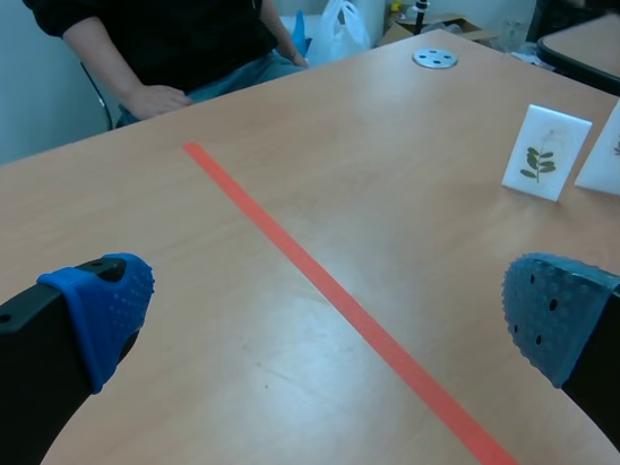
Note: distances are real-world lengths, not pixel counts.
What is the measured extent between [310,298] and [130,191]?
0.268 meters

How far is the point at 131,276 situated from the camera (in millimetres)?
98

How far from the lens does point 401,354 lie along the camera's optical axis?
0.367m

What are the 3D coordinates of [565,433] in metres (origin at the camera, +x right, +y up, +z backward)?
(0.186, -0.147, -0.321)

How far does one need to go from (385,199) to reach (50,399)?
0.465m

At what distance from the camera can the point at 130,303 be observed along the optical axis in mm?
98

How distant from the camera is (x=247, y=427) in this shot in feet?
1.054

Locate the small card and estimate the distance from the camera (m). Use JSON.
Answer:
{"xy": [547, 149], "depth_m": 0.488}

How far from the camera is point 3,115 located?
93.7cm

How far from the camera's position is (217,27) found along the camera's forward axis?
96.4cm

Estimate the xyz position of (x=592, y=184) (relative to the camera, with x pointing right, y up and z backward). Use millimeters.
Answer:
(329, 55, -528)

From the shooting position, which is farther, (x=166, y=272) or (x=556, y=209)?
(x=556, y=209)

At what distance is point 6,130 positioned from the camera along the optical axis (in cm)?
95.3

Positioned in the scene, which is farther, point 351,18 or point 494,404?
point 351,18

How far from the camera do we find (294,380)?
34.9 centimetres

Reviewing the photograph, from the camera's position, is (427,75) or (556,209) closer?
(556,209)

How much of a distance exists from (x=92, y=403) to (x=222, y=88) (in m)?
0.820

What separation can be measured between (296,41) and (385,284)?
2.002 meters
